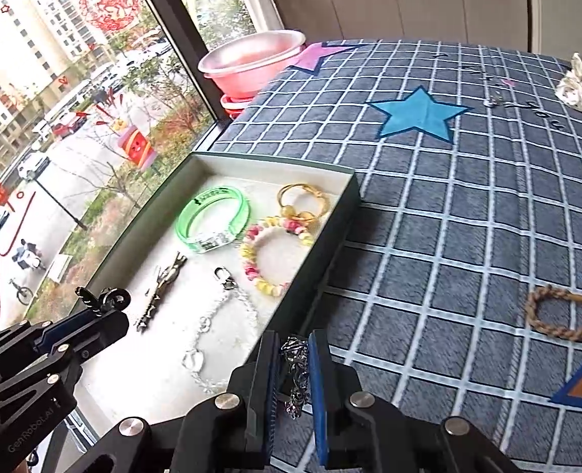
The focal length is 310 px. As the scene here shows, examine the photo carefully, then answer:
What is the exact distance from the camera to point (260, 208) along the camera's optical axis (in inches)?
11.85

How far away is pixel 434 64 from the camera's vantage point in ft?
1.317

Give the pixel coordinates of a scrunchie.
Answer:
(576, 89)

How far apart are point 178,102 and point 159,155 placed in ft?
0.772

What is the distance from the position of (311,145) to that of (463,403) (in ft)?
0.966

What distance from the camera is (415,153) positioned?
0.290m

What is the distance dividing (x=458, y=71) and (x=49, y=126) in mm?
1001

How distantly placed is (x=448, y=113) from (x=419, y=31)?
45.35 inches

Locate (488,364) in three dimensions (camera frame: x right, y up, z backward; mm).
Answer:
(127, -79, -158)

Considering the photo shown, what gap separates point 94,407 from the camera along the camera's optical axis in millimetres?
216

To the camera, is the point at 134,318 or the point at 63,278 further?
the point at 63,278

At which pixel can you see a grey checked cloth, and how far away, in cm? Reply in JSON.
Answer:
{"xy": [478, 220], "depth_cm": 22.2}

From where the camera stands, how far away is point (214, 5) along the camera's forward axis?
1111 mm

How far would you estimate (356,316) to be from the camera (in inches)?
8.29

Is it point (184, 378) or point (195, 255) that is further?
point (195, 255)

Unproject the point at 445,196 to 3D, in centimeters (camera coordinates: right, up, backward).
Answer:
(13.4, 3.7, -24.8)

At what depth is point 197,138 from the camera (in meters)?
1.254

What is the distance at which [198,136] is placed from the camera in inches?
49.29

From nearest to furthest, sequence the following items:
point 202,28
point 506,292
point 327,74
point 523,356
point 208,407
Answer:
point 208,407 → point 523,356 → point 506,292 → point 327,74 → point 202,28

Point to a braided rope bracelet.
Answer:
(562,312)
